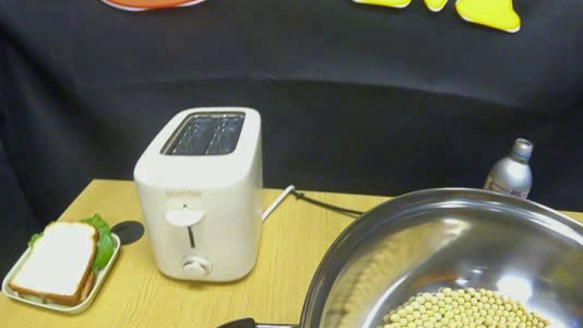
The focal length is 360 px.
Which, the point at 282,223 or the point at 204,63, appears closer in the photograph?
the point at 282,223

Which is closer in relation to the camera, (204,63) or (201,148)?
(201,148)

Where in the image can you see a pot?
(511, 257)

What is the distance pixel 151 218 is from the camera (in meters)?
0.329

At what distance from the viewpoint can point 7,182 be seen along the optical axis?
541 mm

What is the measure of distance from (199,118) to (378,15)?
0.374m

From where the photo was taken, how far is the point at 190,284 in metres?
0.370

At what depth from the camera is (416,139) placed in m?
0.656

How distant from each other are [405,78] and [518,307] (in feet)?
1.675

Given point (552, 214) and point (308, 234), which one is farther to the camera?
point (308, 234)

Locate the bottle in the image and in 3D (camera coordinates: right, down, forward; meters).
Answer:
(511, 172), at (0.281, -0.001, 0.385)

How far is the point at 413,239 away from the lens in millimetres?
209

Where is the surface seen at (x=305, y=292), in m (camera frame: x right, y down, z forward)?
(0.017, 0.166, 0.374)

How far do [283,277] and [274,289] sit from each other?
0.024 metres

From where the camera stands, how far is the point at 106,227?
0.407 metres

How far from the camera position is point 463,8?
0.543m

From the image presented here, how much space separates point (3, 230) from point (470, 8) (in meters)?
1.043

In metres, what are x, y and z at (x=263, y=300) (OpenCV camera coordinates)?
(-0.030, 0.170, 0.358)

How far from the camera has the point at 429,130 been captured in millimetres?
648
